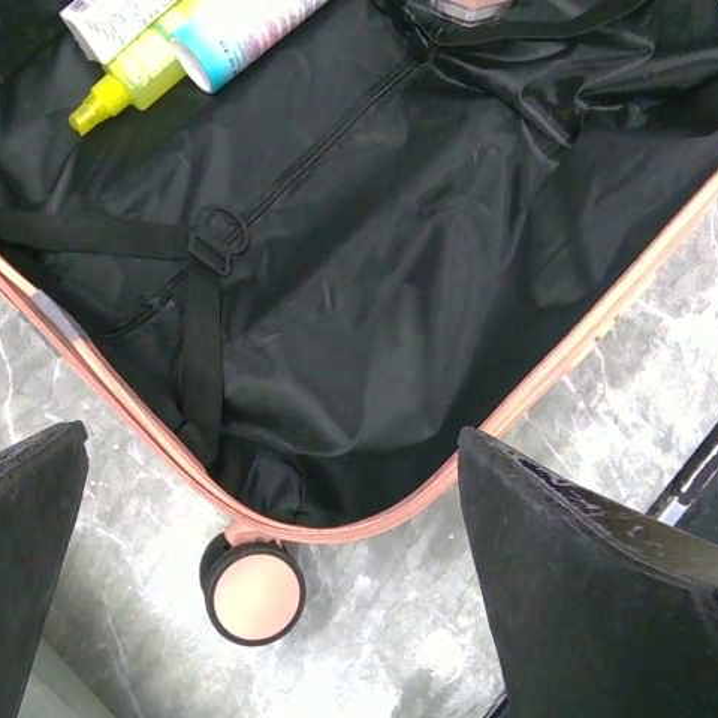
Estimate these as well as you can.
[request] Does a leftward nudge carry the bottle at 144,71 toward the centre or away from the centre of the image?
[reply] away from the centre
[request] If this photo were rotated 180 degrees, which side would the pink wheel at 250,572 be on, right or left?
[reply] right
